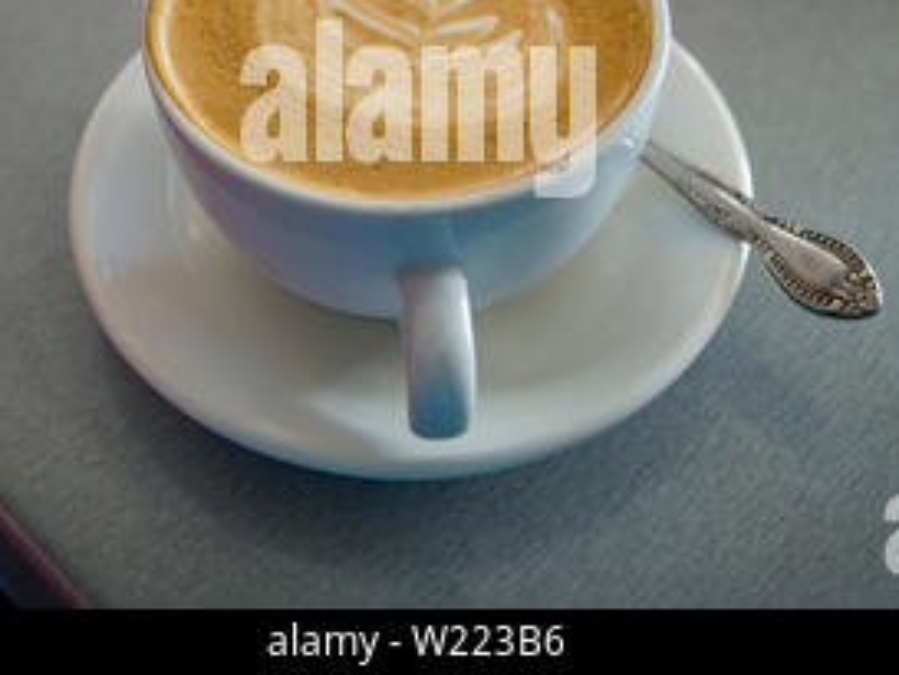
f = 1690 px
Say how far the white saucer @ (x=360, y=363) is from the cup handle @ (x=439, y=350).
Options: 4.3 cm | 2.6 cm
4.3 cm
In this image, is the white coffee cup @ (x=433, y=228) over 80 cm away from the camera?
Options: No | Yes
No
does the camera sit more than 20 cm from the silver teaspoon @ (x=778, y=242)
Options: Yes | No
Yes
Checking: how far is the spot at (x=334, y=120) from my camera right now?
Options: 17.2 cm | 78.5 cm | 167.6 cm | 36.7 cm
36.7 cm
